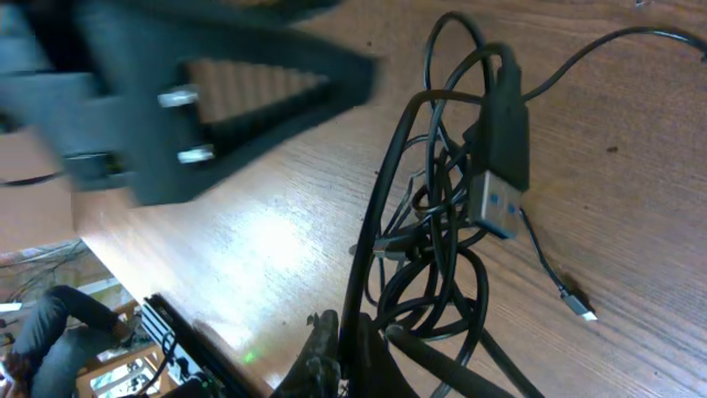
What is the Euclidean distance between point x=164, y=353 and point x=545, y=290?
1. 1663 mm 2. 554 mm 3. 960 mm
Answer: 2.
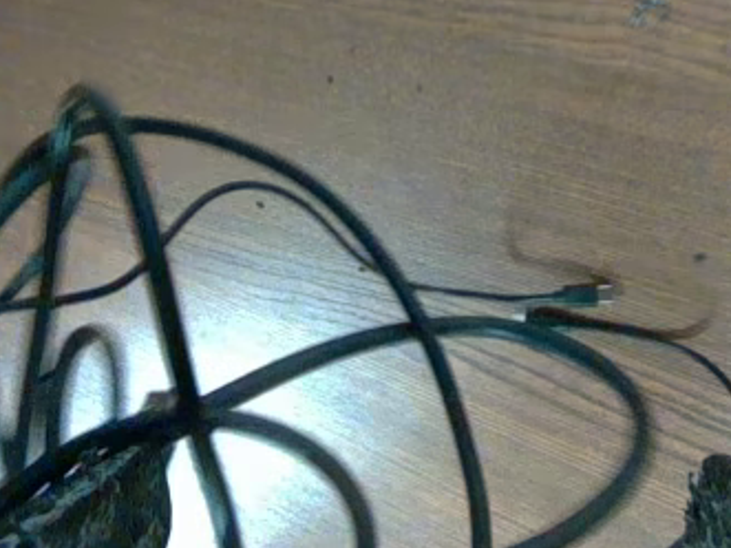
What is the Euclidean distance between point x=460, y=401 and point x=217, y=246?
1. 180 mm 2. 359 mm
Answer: 1.
